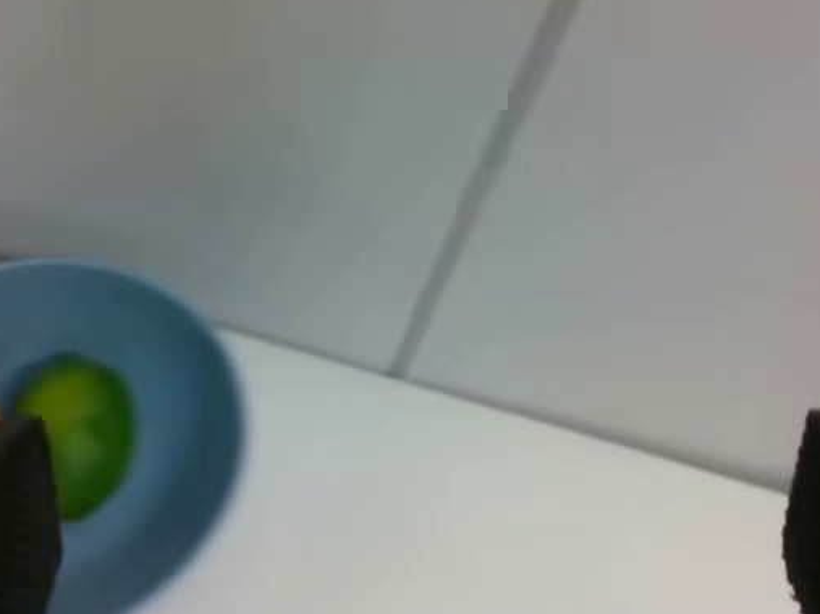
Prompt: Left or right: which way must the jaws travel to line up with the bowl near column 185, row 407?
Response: left

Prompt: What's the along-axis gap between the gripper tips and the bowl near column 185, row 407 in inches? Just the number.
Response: 13.4

